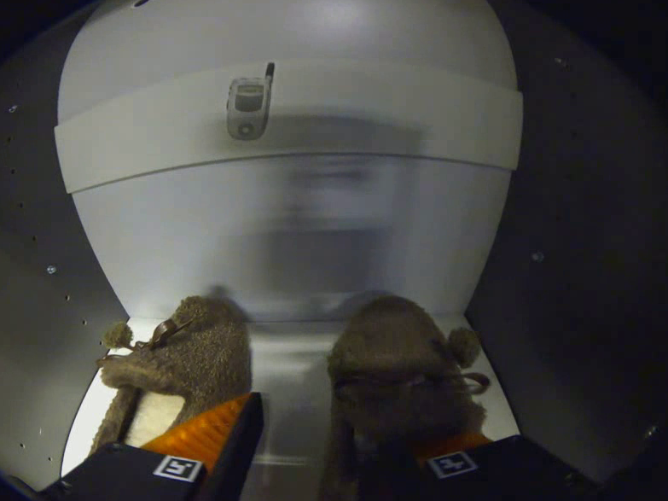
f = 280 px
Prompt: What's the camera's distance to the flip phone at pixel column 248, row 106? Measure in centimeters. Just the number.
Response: 13

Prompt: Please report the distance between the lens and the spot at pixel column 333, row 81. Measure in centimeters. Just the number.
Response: 13

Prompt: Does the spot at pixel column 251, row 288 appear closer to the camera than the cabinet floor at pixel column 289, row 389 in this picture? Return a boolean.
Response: false

